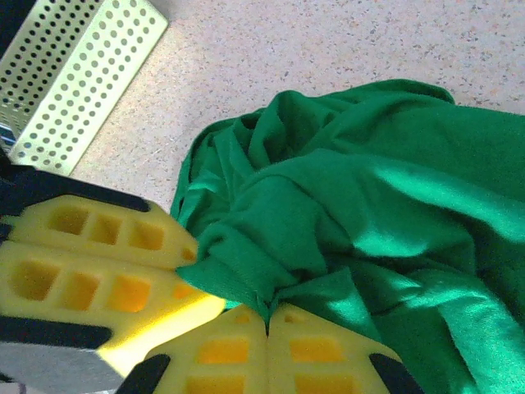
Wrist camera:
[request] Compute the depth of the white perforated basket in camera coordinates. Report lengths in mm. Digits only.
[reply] 381
